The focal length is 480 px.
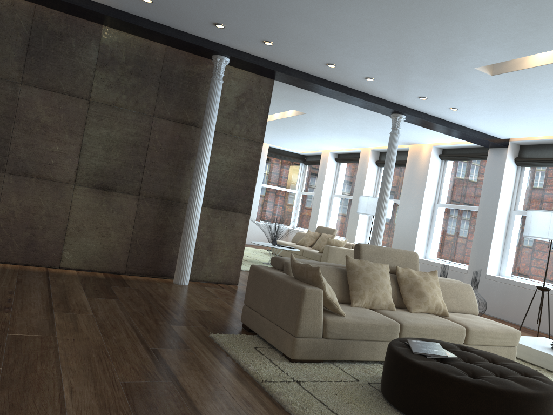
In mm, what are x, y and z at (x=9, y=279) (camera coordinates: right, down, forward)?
(-2611, 700, 4682)

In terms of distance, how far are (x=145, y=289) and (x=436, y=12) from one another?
157 inches

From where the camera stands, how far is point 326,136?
11.0 metres

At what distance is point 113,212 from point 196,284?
1383mm

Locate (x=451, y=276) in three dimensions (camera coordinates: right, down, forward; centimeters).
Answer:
(326, 129, 891)

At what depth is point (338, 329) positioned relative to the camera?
3.69m

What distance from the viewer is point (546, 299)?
23.8 feet

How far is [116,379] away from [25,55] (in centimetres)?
413

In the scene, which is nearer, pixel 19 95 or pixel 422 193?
pixel 19 95

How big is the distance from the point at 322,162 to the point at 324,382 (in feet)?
35.0

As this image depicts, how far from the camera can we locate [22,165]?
5357 millimetres

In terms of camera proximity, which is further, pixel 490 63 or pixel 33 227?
pixel 33 227

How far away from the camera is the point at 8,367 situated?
265cm

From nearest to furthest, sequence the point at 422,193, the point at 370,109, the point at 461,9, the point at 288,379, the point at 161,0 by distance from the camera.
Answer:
the point at 288,379, the point at 461,9, the point at 161,0, the point at 370,109, the point at 422,193

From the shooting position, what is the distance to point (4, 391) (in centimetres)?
236

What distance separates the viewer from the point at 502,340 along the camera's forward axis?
15.0 feet

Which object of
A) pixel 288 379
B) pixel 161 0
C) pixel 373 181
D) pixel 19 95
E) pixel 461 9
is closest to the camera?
pixel 288 379

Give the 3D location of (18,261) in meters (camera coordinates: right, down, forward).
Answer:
(-2.91, 0.61, 5.41)

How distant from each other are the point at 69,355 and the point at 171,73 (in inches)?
158

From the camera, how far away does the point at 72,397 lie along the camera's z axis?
2.42m

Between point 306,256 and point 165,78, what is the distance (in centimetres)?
583

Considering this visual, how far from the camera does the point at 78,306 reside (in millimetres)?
4131

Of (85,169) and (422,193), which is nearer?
(85,169)
